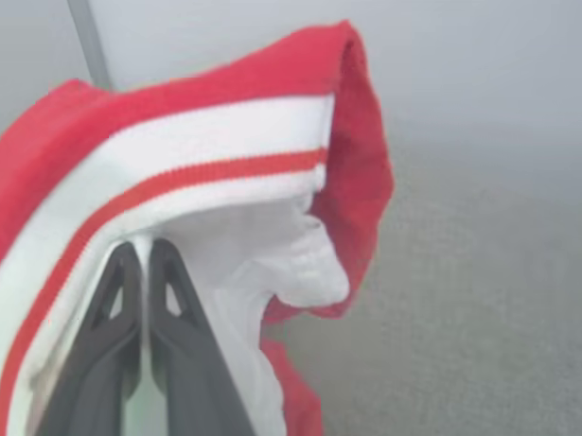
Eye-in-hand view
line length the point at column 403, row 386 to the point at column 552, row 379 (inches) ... 2.9
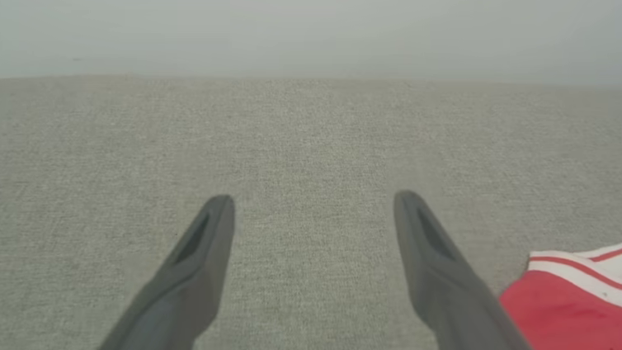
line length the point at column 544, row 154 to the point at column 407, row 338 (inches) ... 7.6
